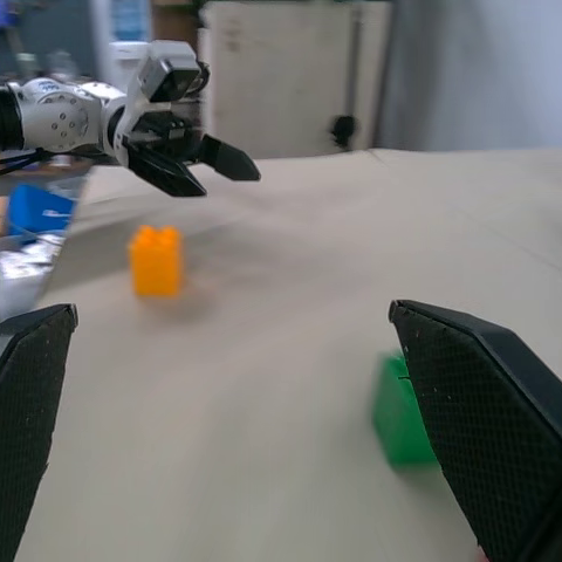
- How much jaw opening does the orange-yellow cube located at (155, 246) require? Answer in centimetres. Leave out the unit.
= 3.5
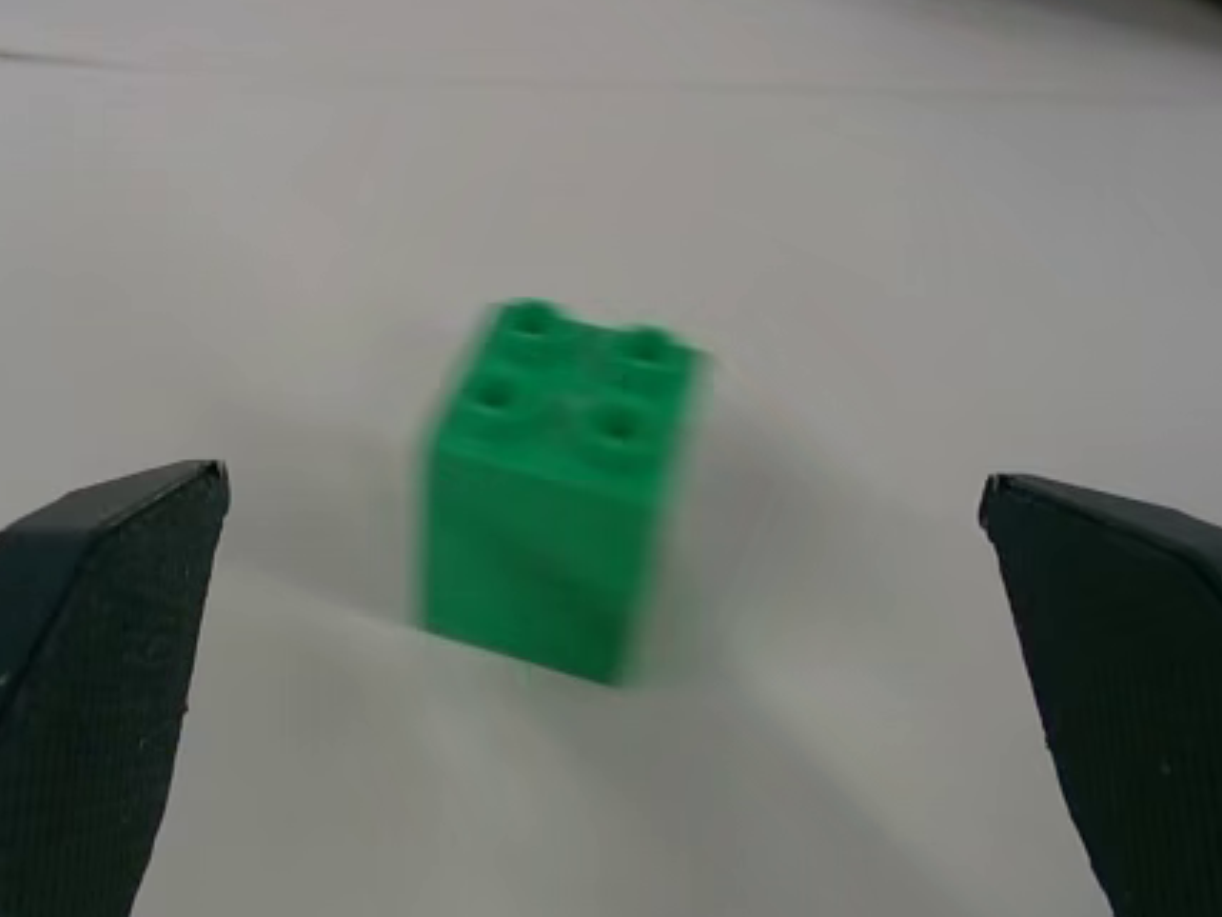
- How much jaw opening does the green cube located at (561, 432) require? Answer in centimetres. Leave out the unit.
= 2.9
